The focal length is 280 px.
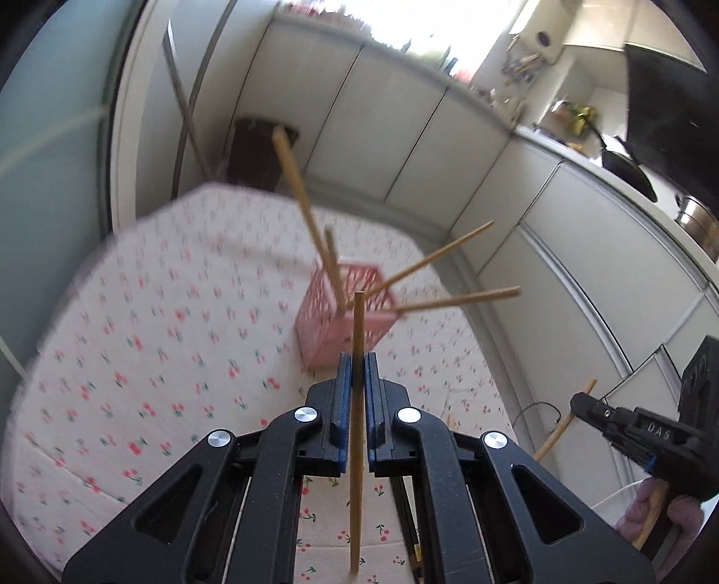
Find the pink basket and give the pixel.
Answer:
(346,324)

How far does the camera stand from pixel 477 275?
115.0 centimetres

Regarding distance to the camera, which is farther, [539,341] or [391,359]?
[539,341]

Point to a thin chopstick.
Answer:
(358, 342)

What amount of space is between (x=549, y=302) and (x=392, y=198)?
859 mm

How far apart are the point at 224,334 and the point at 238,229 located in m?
0.201

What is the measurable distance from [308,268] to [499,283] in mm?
878

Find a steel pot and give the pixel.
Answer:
(699,220)

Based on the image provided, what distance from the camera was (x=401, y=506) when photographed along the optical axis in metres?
0.209

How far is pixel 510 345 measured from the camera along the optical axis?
891 millimetres

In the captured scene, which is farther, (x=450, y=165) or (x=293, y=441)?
(x=450, y=165)

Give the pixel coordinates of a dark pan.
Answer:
(627, 169)

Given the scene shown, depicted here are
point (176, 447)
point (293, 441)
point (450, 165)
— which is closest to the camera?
point (293, 441)

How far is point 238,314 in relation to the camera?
0.300 metres

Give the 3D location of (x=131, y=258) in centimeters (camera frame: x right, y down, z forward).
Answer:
(-29.9, -4.7, 27.0)

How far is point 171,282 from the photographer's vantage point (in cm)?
28.1

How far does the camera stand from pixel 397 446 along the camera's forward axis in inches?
2.66

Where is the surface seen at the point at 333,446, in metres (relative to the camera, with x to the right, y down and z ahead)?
(-0.007, 0.042, 0.067)

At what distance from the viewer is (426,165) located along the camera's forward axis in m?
1.167

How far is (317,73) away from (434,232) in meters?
0.983

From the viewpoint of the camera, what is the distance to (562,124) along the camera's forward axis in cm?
111.8
